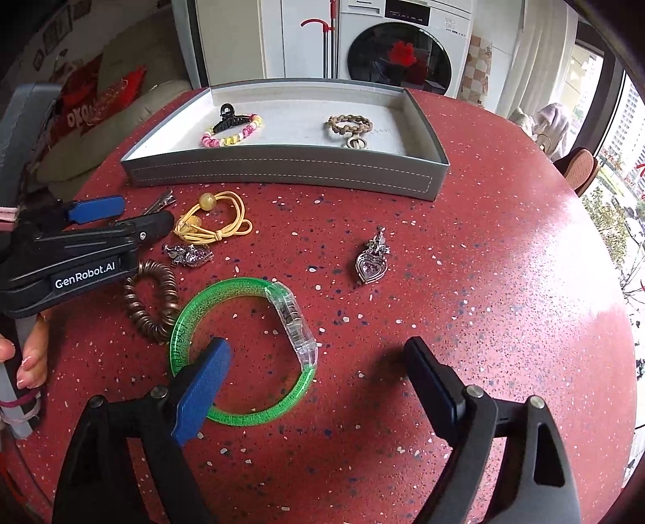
Q1. Distance of the point at (489, 139) from the lens? Round it. Spell it out.
A1. twenty-six centimetres

Q2. From where the camera sits, does the point at (334, 121) lie nearer than the point at (356, 420)? (Y/N)
A2. N

Q3. What's the length of the vector from the point at (242, 351) to the point at (495, 325)? Round it. Spell it out.
A3. fifteen centimetres

Q4. I need to know if the point at (321, 254) is closer than 30 centimetres to the camera. (Y/N)
A4. Y

Q5. Pick the nearer of the point at (495, 325) and the point at (348, 185).
A5. the point at (495, 325)

Q6. Determine the distance from the point at (356, 420) to the point at (321, 254). Round it. Spell it out.
A6. ten centimetres

Q7. Where along the depth axis is the point at (242, 351), counting from the camera? Round it. Spell it out.
A7. twelve centimetres

